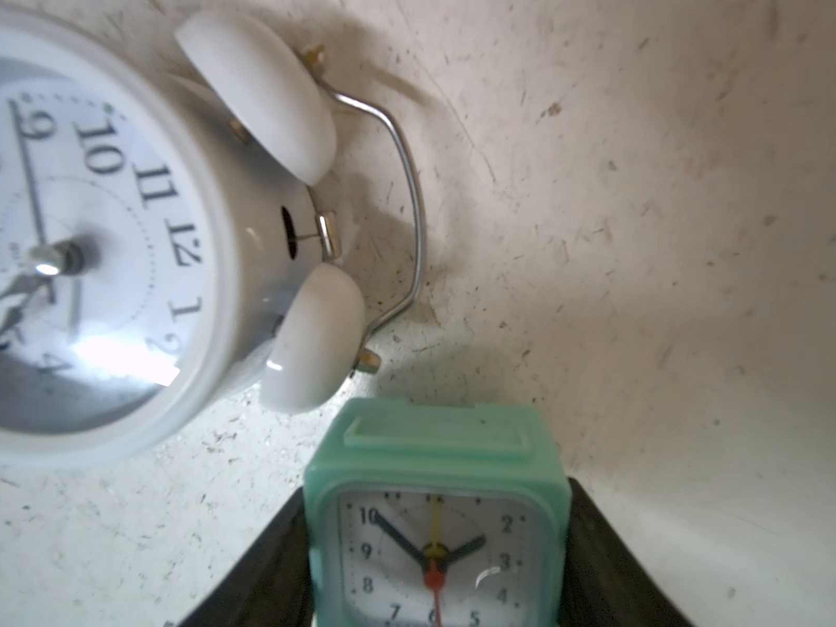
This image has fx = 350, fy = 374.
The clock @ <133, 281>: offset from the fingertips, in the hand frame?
Estimate: 2.4 inches to the left, 2.4 inches up and 0.1 inches forward.
